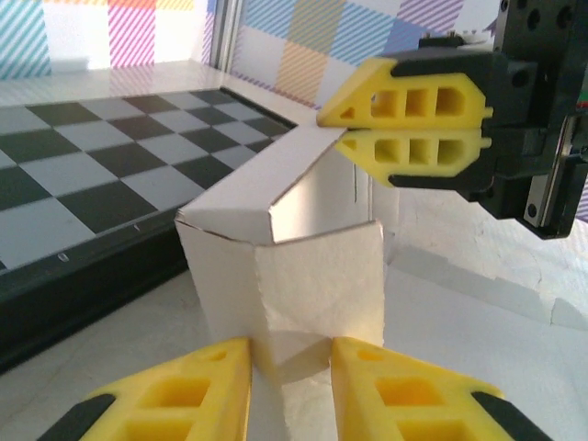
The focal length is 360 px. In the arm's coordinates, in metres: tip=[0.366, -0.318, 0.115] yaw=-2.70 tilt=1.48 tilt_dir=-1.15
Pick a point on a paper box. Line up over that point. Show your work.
Paper box: pixel (295, 288)
Where the gripper would land: (291, 358)
Error right in the picture ≈ -0.005 m
Error up in the picture ≈ 0.004 m
Picture right, in the arm's axes = (cos(yaw), sin(yaw)) = (cos(-2.70), sin(-2.70)) = (-0.904, -0.427)
Picture up, in the arm's axes = (-sin(yaw), cos(yaw)) = (0.427, -0.904)
Move = error right × picture right + error up × picture up = -0.005 × (-0.904, -0.427) + 0.004 × (0.427, -0.904) = (0.006, -0.001) m
Goal = tip + move = (0.366, -0.318) + (0.006, -0.001) = (0.372, -0.319) m
Length of the move = √(0.006² + (-0.001)²) = 0.006 m
Lined up before the move (within 0.02 m)? 0.006 < 0.02, so yes
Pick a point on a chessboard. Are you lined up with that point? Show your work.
Chessboard: pixel (98, 174)
Where the gripper would land: (291, 358)
Error right in the picture ≈ -0.114 m
Error up in the picture ≈ 0.149 m
Picture right, in the arm's axes = (cos(yaw), sin(yaw)) = (cos(-2.70), sin(-2.70)) = (-0.904, -0.427)
Picture up, in the arm's axes = (-sin(yaw), cos(yaw)) = (0.427, -0.904)
Move = error right × picture right + error up × picture up = -0.114 × (-0.904, -0.427) + 0.149 × (0.427, -0.904) = (0.167, -0.086) m
Goal = tip + move = (0.366, -0.318) + (0.167, -0.086) = (0.533, -0.404) m
Length of the move = √(0.167² + (-0.086)²) = 0.188 m
Lined up (within 0.02 m)? 0.188 ≥ 0.02, so no
